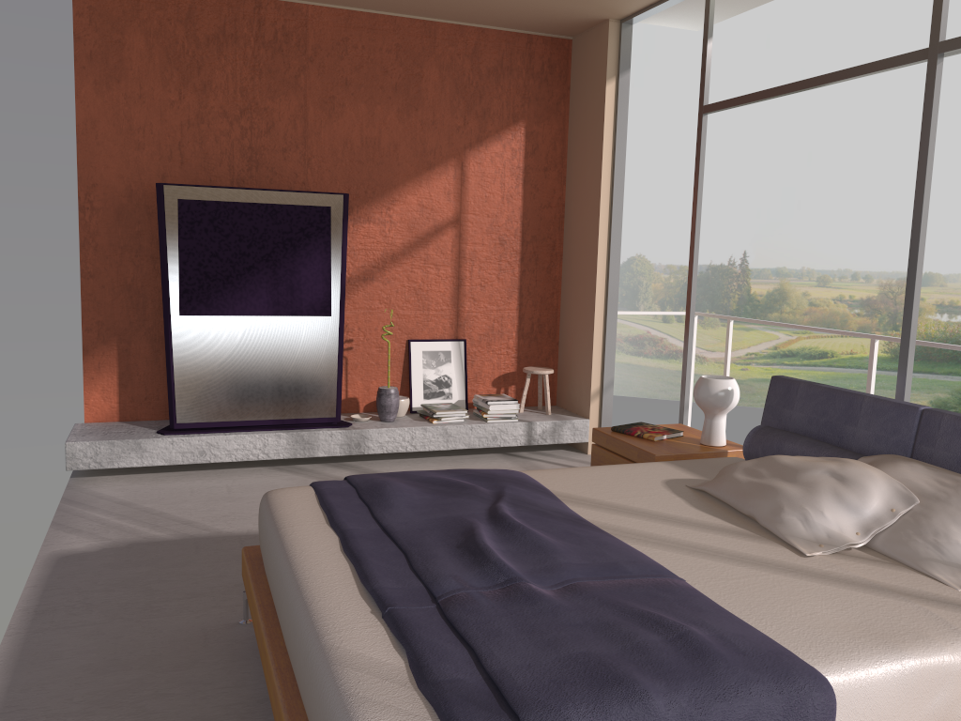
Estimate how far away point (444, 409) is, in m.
6.073
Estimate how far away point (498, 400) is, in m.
6.181
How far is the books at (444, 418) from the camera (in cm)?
609.5
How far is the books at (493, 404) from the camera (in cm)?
619.3
